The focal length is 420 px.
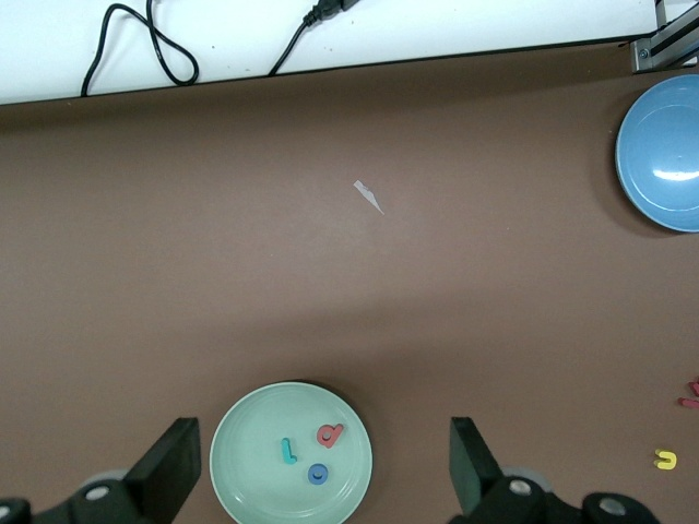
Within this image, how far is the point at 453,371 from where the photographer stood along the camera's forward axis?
21.46 inches

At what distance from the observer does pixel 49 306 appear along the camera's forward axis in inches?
20.84

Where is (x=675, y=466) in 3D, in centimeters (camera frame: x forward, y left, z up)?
(55.3, -42.4, -26.3)

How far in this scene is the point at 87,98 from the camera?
0.530 m

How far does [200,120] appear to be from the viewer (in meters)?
0.535

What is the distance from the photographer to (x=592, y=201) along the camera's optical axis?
550mm

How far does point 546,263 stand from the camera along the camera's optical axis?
548 millimetres

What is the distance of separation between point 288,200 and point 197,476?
0.423 meters

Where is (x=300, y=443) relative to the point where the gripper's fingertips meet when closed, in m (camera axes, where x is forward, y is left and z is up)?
(0.367, 0.055, -0.161)

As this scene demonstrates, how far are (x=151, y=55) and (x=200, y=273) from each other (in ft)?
0.931

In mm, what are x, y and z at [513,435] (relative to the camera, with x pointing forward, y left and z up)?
(547, -209, -219)

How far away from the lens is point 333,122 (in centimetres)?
54.0

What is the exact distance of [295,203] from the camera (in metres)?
0.538

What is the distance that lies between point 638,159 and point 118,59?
68.0cm

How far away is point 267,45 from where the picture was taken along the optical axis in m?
0.538

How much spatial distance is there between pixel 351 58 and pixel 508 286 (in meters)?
0.357

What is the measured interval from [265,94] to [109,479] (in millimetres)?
510

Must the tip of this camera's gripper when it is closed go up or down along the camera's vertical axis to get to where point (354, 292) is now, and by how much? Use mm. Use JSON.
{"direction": "up", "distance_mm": 30}

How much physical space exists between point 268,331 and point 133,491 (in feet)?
1.412

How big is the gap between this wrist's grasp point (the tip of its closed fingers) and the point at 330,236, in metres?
0.389

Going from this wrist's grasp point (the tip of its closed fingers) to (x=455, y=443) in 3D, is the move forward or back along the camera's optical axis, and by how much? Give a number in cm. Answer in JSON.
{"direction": "back", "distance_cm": 2.5}

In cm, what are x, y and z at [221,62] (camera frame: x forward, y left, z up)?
(53.6, 16.8, 26.0)
